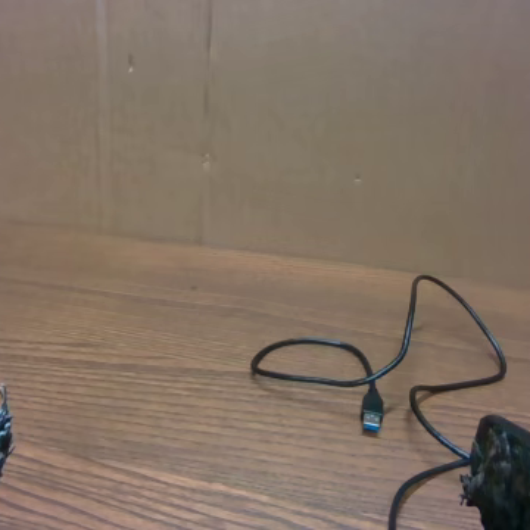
### Would you need to slide right to line up with the smaller plug at <371, 407>? True or false?
True

### How far ahead of the fingertips is the smaller plug at <371, 407>, measured along the gripper's pointing direction? Roughly is fine.
215 mm

